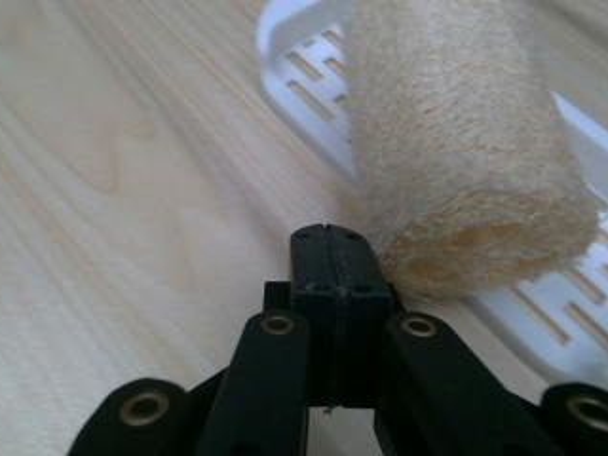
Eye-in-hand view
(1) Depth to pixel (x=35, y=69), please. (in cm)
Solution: About 14.6 cm from the camera.
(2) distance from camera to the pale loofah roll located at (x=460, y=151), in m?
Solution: It's about 0.088 m away.
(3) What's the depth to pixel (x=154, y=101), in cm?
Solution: Pixel (x=154, y=101) sits about 14.3 cm away.
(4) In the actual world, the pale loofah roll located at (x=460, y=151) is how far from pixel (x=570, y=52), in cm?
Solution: I get 11.8 cm.
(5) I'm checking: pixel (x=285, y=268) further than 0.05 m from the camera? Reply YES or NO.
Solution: YES
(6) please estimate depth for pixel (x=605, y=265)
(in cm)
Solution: Depth: 12.6 cm.
